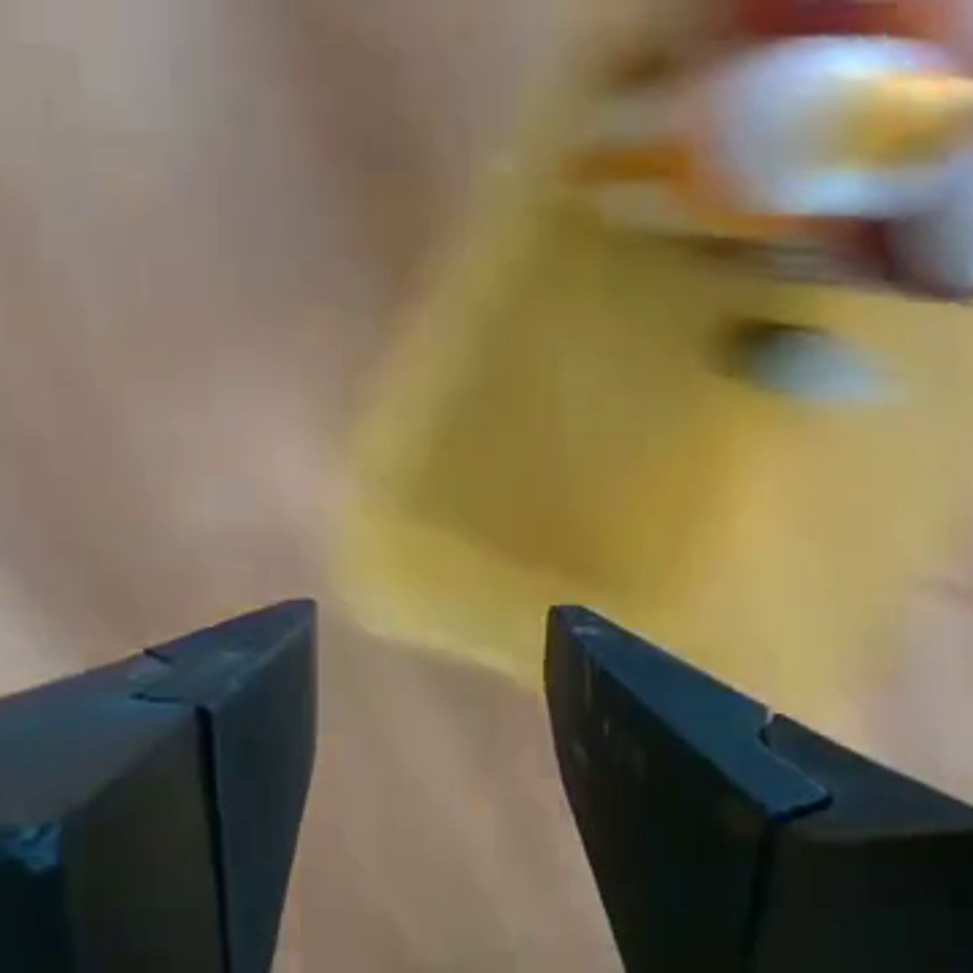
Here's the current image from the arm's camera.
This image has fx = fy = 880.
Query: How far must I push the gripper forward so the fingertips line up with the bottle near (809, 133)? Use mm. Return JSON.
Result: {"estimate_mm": 56}
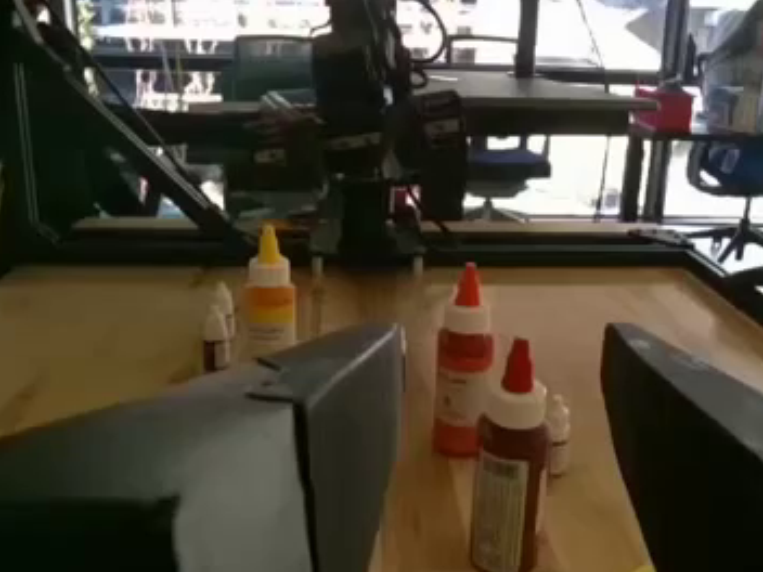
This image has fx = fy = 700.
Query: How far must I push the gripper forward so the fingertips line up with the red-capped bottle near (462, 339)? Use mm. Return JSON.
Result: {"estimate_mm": 273}
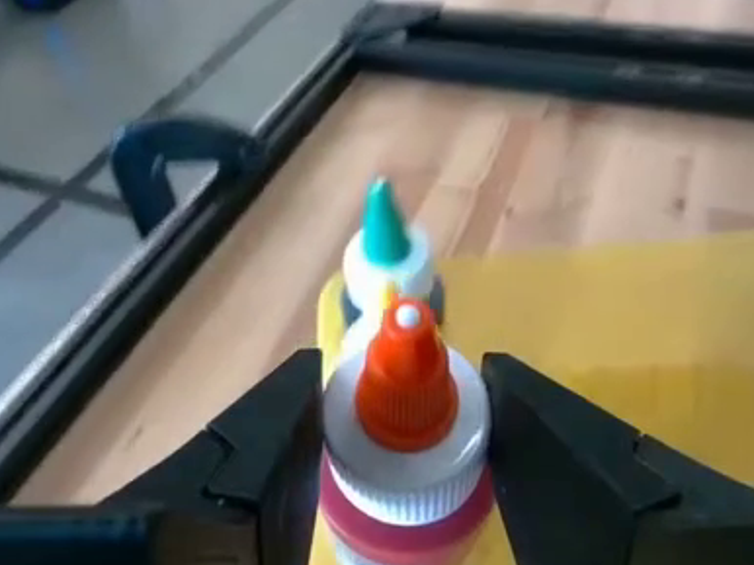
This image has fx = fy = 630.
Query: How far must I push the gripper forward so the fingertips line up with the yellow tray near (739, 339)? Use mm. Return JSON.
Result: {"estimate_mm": 144}
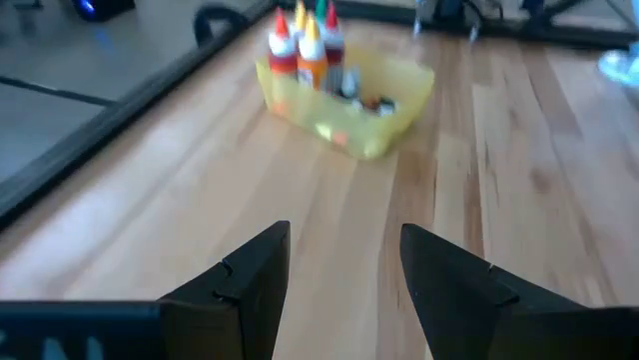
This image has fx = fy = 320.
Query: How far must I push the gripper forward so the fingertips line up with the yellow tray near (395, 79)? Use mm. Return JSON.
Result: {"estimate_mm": 341}
